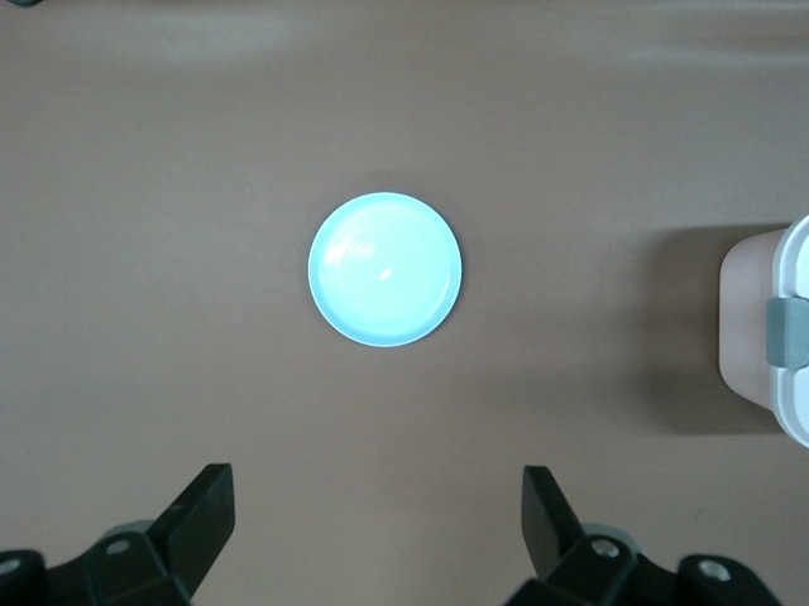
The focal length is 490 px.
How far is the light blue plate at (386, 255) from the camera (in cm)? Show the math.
Actual size ≈ 18.7 cm
Edges: (385, 192), (385, 346)
Size in the image = 346 − 192 = 154 px
Distance from the camera = focal length × actual size / size in the image = 490 × 18.7 / 154 = 59.5 cm
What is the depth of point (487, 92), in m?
0.592
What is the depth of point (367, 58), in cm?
59.4
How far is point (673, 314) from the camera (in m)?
0.600
